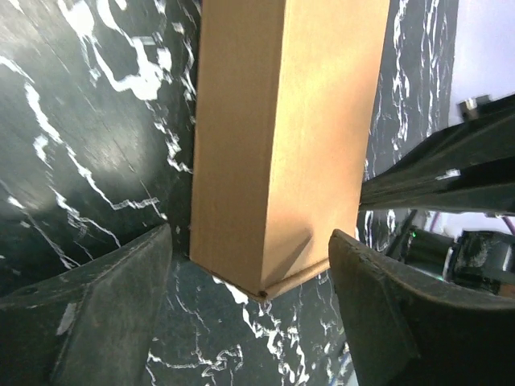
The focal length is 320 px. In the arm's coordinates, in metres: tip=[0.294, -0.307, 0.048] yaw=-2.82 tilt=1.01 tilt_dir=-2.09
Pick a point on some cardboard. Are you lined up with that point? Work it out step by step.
Cardboard: at (288, 67)
Going straight down, the gripper lands at: (247, 235)
Offset right in the image: about -0.003 m
Offset up in the image: about 0.072 m
Image right, in the arm's axes = (cos(yaw), sin(yaw)) = (cos(-2.82), sin(-2.82)) = (-0.949, -0.316)
Image up, in the arm's axes = (-sin(yaw), cos(yaw)) = (0.316, -0.949)
Move = offset right * image right + offset up * image up = -0.003 * (-0.949, -0.316) + 0.072 * (0.316, -0.949) = (0.026, -0.067) m
Goal = tip + move = (0.294, -0.307) + (0.026, -0.067) = (0.320, -0.374) m
Distance to move = sqrt(0.026^2 + (-0.067)^2) = 0.072 m
Lined up (within 0.02 m)? 0.072 >= 0.02, so no
